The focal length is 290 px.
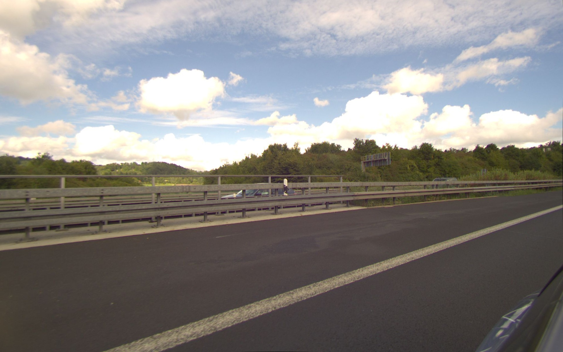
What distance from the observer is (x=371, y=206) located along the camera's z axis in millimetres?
12741

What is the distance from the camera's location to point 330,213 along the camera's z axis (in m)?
10.6

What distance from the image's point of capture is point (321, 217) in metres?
9.58

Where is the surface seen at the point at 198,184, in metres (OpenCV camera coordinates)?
(-2.25, 0.31, 8.25)

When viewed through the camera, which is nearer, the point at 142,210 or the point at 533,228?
the point at 142,210

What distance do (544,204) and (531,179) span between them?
16.0 meters

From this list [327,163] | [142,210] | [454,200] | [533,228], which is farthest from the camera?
[327,163]

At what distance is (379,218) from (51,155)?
9071 centimetres

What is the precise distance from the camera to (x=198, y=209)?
315 inches

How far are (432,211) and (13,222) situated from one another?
12.5 meters

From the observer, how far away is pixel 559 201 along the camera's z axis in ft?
51.9

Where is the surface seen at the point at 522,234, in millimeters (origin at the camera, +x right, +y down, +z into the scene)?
(5932, 1450, 7062)

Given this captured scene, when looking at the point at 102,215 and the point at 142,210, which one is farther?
the point at 142,210

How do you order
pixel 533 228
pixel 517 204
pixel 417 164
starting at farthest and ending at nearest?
pixel 417 164
pixel 517 204
pixel 533 228

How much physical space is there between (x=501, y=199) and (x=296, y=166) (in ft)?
64.6

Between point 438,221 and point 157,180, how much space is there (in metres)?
8.69

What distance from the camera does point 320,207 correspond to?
12.0 meters

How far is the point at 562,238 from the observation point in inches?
263

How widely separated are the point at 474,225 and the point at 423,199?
878 centimetres

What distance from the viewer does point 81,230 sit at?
7084 millimetres

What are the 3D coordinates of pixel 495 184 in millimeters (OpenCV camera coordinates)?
(15747, 857, 20999)

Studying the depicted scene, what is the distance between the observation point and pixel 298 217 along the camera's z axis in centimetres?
945

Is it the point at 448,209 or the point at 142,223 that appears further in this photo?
the point at 448,209
